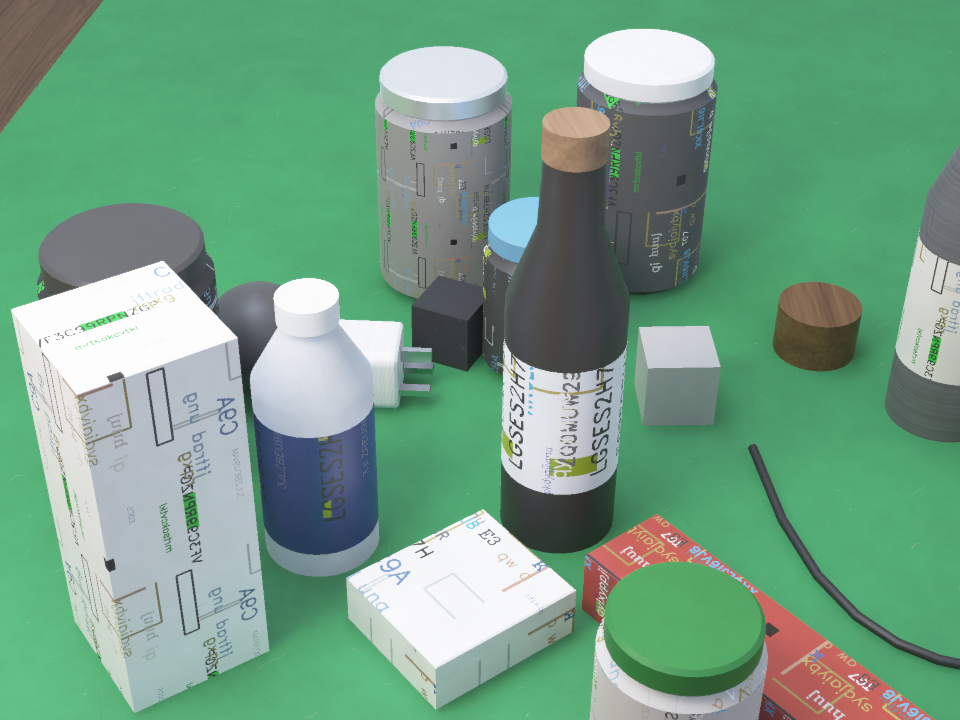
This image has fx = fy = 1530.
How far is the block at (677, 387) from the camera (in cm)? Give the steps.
Real size ≈ 5.7 cm
Opposite edges: (677, 326), (677, 424)
Apparent size = 424 - 326 = 98 px
Distance from the camera = focal length × real size / apparent size = 1530 × 5.7 / 98 = 89.0 cm
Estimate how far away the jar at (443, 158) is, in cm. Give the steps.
Real size ≈ 14.2 cm
Opposite edges: (443, 46), (443, 276)
Apparent size = 276 - 46 = 230 px
Distance from the camera = focal length × real size / apparent size = 1530 × 14.2 / 230 = 94.5 cm
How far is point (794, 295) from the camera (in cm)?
92.8
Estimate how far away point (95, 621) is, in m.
0.703
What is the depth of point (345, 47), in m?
1.291
